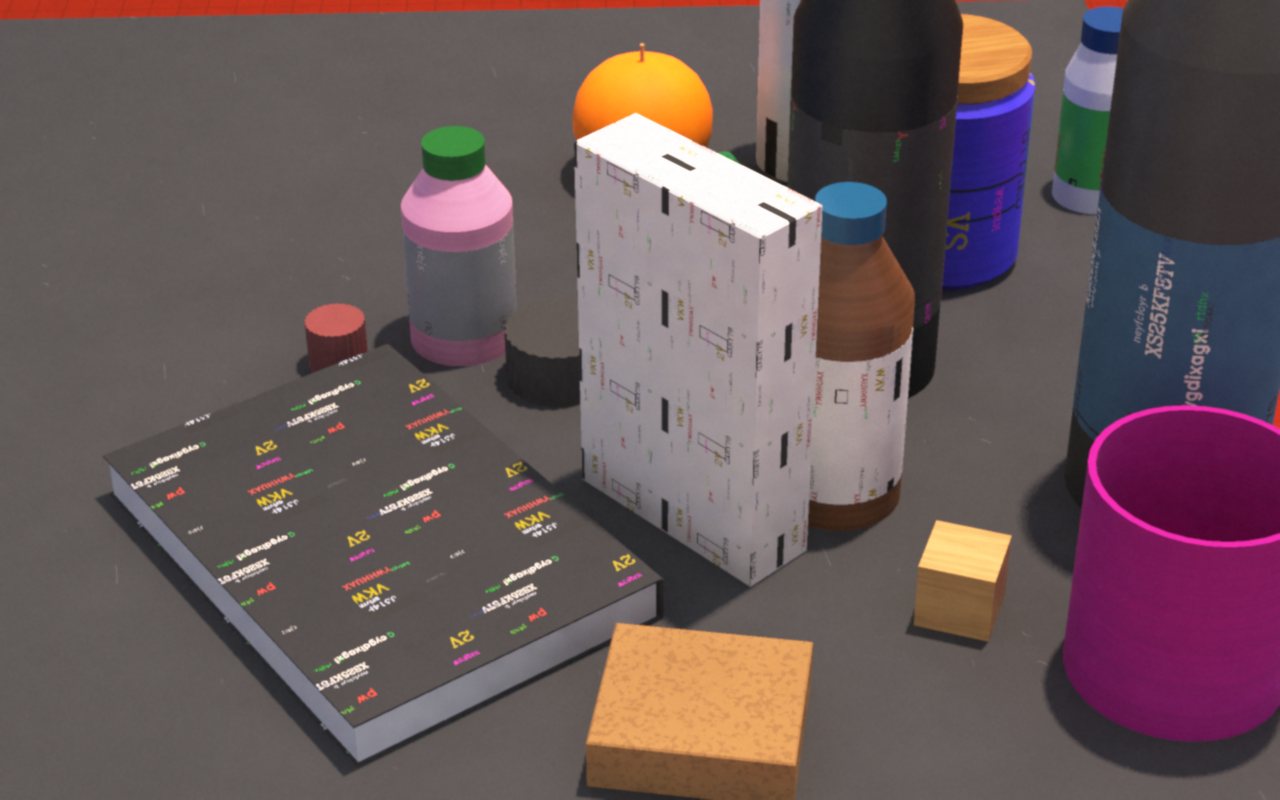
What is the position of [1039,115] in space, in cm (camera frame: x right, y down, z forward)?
(23.3, -16.6, 135.8)

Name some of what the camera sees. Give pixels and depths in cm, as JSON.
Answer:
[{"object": "box", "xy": [700, 714], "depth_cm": 91.1}]

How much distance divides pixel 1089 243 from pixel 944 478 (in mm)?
229

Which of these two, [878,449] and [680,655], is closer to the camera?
[680,655]

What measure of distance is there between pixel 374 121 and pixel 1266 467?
611 mm

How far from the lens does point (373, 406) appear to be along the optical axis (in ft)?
3.559

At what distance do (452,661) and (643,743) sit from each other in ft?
0.301

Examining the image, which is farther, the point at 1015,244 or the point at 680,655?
the point at 1015,244

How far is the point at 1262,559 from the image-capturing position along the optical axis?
2.888 feet

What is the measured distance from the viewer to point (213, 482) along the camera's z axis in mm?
1038

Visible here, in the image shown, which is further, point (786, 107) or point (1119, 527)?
point (786, 107)

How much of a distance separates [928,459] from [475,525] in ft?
0.724

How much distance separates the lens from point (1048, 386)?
3.720 feet

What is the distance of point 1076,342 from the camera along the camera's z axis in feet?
3.822

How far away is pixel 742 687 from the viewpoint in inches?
36.37

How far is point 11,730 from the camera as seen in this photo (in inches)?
37.04

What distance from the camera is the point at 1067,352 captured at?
45.58 inches

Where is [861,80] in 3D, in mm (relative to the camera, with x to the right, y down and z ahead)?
(97, -140, 1020)
